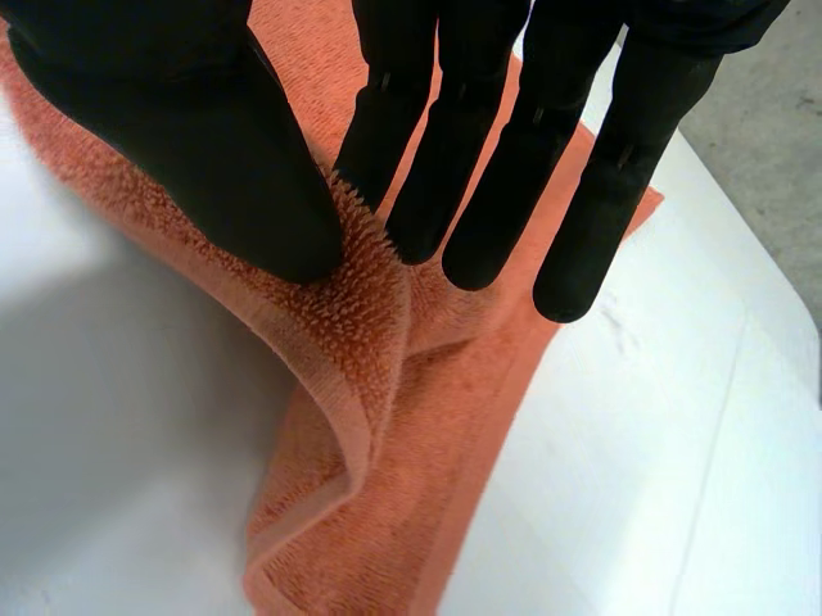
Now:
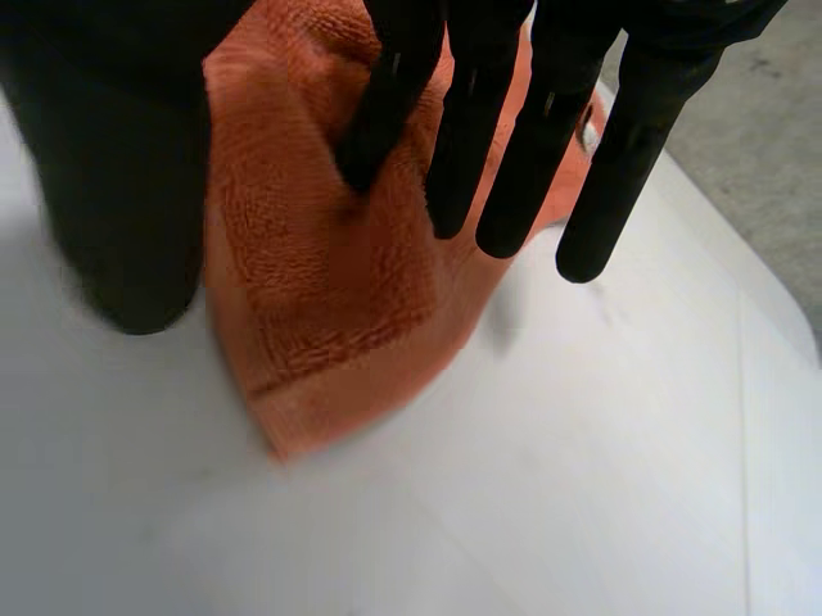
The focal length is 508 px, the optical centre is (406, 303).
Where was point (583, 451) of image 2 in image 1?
[589, 442]
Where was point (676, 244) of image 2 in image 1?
[696, 273]
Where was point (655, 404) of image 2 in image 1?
[647, 412]
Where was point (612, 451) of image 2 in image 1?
[608, 443]
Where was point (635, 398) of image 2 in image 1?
[632, 407]
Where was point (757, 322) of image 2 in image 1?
[759, 341]
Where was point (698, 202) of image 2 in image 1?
[731, 222]
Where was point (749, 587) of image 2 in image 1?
[690, 538]
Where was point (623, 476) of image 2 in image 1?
[614, 460]
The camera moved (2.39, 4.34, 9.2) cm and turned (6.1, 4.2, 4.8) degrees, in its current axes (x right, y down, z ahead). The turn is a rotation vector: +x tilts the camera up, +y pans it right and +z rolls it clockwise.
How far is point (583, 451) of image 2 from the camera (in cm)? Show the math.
Same point in image 1: (589, 442)
Lens distortion: small
Without the rotation = (589, 442) rotated by (-6.1, -4.2, -4.8) degrees = (567, 483)
Disparity in y = 483 - 451 = 32 px
Pixels from centre = 483 - 303 = 180 px
Depth = (focal length · move down - pixels from centre · move ahead) / disparity = (508 · 4.34 - 180 · 9.2) / 32 = (2204.72 - 1656) / 32 = 548.72 / 32 = 17.1 cm
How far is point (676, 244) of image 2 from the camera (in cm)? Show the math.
Same point in image 1: (696, 273)
Lens distortion: small
Without the rotation = (696, 273) rotated by (-6.1, -4.2, -4.8) degrees = (647, 306)
Disparity in y = 306 - 244 = 62 px
Pixels from centre = 306 - 303 = 3 px
Depth = (focal length · move down - pixels from centre · move ahead) / disparity = (508 · 4.34 - 3 · 9.2) / 62 = (2204.72 - 27.6) / 62 = 2177.12 / 62 = 35.1 cm
